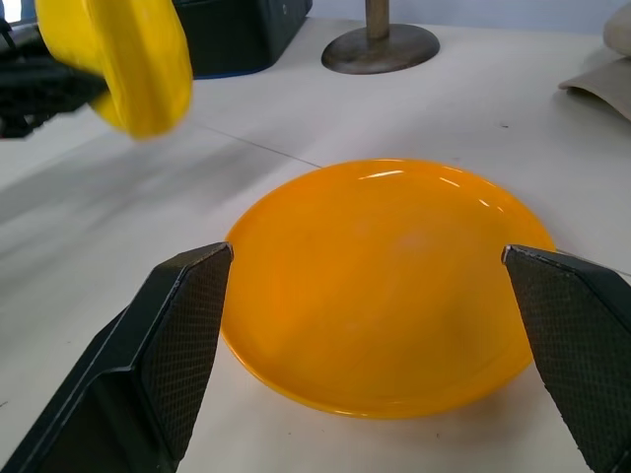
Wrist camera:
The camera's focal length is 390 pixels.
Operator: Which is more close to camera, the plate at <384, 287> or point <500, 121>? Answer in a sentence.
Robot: The plate at <384, 287> and point <500, 121> differ in depth, and the closer of them is the plate at <384, 287>.
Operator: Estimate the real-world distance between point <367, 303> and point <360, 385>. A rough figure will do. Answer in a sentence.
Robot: A straight line from point <367, 303> to point <360, 385> would be 0.05 m long.
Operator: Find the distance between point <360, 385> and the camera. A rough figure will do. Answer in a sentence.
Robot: The depth of point <360, 385> is 0.19 m.
